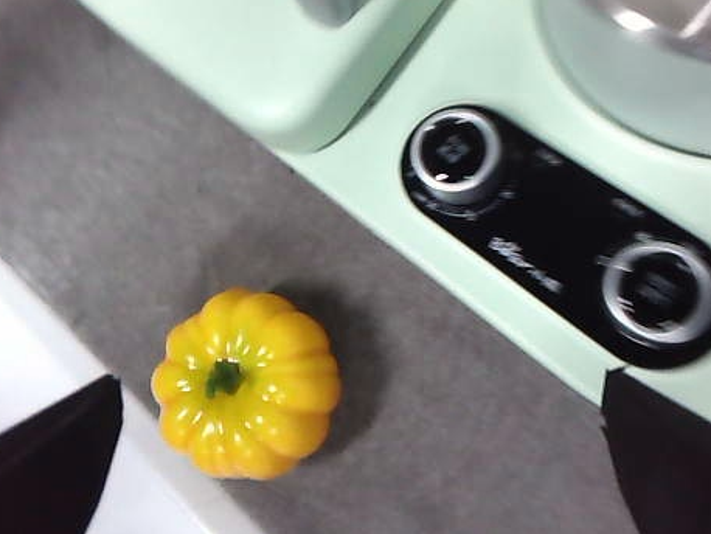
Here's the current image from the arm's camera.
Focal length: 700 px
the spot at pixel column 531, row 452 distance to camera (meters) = 0.304
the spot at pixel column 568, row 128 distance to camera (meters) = 0.267
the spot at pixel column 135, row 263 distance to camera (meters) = 0.380
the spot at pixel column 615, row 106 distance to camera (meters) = 0.250
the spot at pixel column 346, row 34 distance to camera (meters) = 0.263
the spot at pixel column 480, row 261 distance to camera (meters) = 0.267
